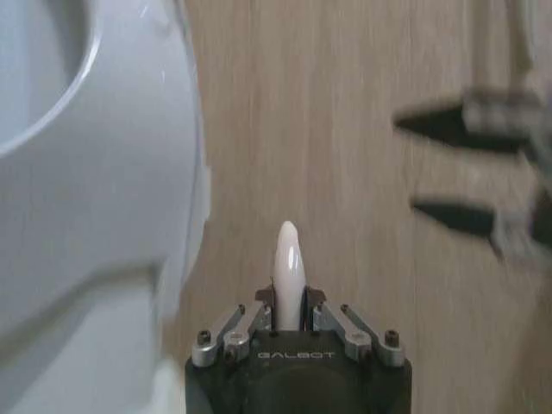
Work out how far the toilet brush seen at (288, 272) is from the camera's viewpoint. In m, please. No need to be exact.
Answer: 0.19m.
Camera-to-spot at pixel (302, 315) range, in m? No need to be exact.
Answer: 0.18m.
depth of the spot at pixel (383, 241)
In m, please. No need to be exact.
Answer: 0.45m.
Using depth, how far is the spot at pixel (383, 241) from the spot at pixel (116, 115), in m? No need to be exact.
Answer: 0.39m.
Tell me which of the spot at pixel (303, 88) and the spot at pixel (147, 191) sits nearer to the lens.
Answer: The spot at pixel (147, 191).
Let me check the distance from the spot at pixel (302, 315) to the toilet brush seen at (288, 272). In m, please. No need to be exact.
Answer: 0.02m.
